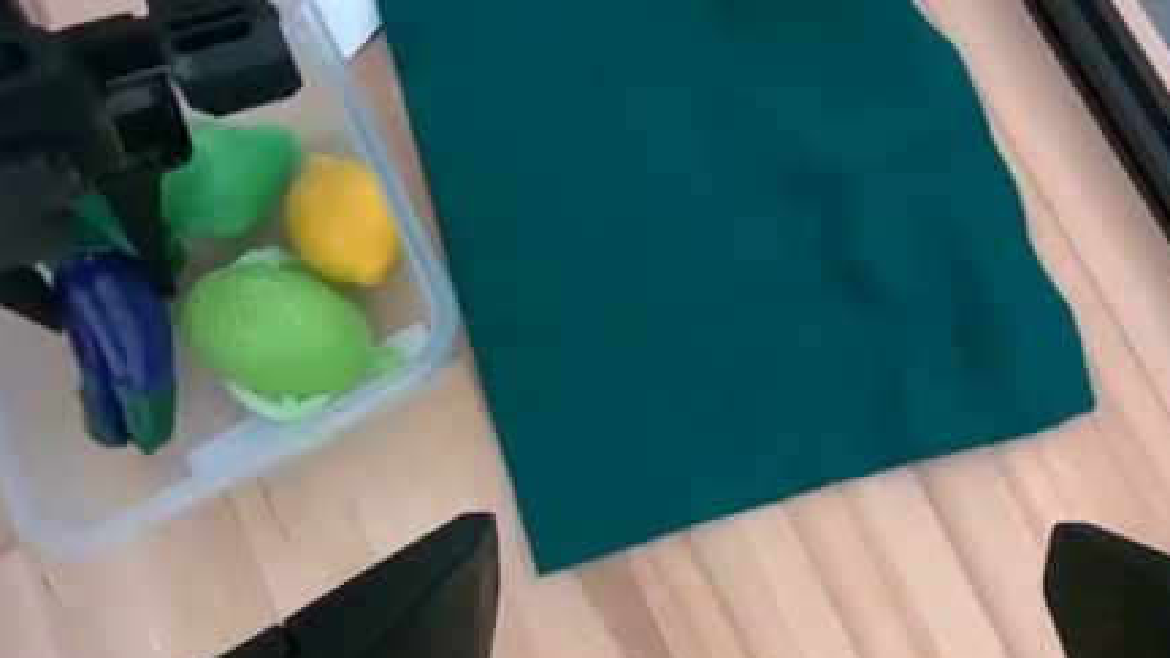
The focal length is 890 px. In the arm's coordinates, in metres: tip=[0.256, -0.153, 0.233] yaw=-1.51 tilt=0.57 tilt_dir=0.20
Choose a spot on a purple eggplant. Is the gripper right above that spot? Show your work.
Purple eggplant: at (109, 350)
Going straight down, the gripper lands at: (765, 582)
Error right in the image ≈ -0.222 m
Error up in the image ≈ 0.076 m
Image right, in the arm's axes = (cos(yaw), sin(yaw)) = (cos(-1.51), sin(-1.51)) = (0.061, -0.998)
Image up, in the arm's axes = (-sin(yaw), cos(yaw)) = (0.998, 0.061)
Move = error right × image right + error up × image up = -0.222 × (0.061, -0.998) + 0.076 × (0.998, 0.061) = (0.062, 0.226) m
New position = tip + move = (0.256, -0.153) + (0.062, 0.226) = (0.318, 0.073) m
Distance to move = √(0.062² + 0.226²) = 0.234 m
Lined up (within 0.02 m)? 0.234 ≥ 0.02, so no
